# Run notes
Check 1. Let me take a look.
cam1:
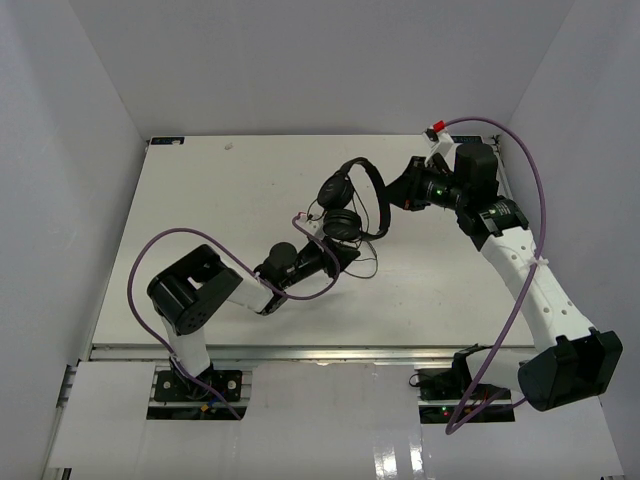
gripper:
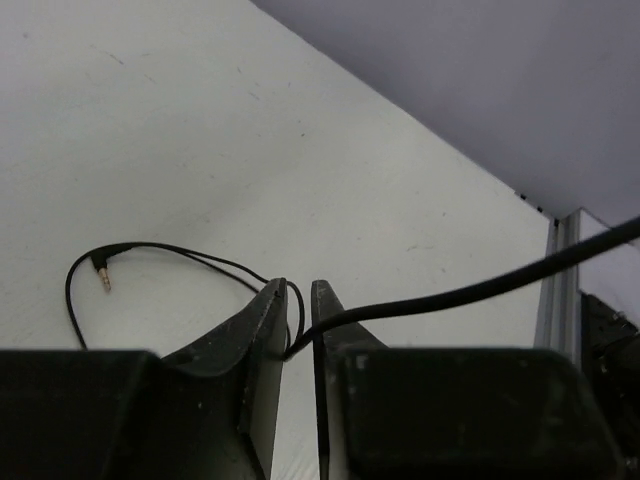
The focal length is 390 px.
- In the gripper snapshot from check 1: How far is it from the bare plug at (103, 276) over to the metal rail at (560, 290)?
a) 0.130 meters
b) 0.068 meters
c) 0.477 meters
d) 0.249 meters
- c) 0.477 meters
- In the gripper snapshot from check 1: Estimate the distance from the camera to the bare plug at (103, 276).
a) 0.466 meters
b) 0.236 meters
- b) 0.236 meters
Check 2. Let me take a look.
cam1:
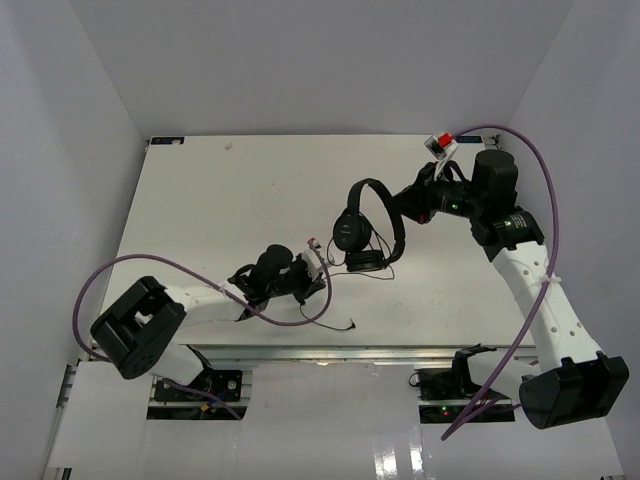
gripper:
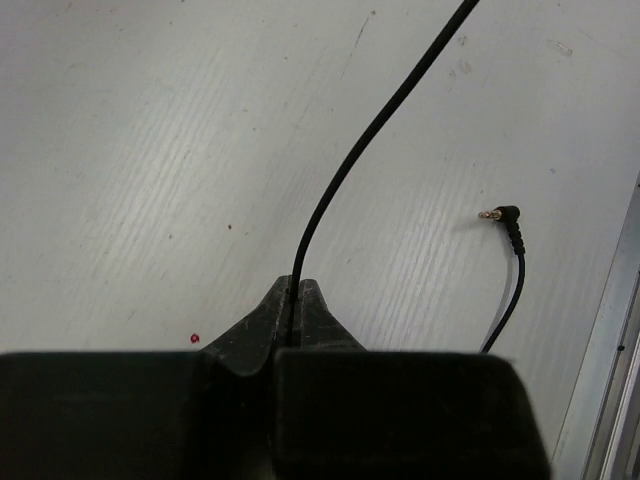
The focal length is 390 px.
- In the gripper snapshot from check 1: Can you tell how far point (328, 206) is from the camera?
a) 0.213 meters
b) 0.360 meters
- b) 0.360 meters
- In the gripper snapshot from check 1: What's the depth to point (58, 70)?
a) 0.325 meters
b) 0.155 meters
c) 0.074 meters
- a) 0.325 meters
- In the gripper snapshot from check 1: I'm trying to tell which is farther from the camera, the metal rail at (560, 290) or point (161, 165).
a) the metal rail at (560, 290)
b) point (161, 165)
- a) the metal rail at (560, 290)
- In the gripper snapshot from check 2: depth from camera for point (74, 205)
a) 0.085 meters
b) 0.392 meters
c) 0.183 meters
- c) 0.183 meters
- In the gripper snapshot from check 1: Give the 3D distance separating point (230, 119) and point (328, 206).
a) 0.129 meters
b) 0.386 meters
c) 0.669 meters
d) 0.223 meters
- a) 0.129 meters
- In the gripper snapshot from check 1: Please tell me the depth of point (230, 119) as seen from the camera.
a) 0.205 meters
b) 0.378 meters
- b) 0.378 meters
